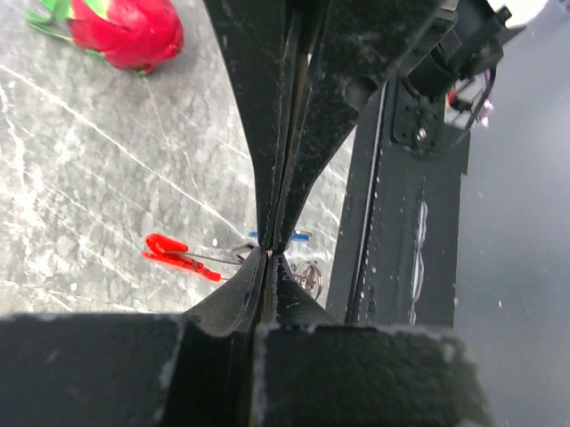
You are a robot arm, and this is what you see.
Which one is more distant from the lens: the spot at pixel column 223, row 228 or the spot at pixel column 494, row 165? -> The spot at pixel column 494, row 165.
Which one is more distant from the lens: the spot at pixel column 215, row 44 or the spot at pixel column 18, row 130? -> The spot at pixel column 215, row 44.
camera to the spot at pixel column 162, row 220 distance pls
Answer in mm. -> ~369mm.
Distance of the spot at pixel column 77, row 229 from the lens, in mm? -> ~351mm.
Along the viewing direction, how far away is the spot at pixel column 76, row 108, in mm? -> ~379mm.
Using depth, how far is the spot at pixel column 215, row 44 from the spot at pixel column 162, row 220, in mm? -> ~231mm.
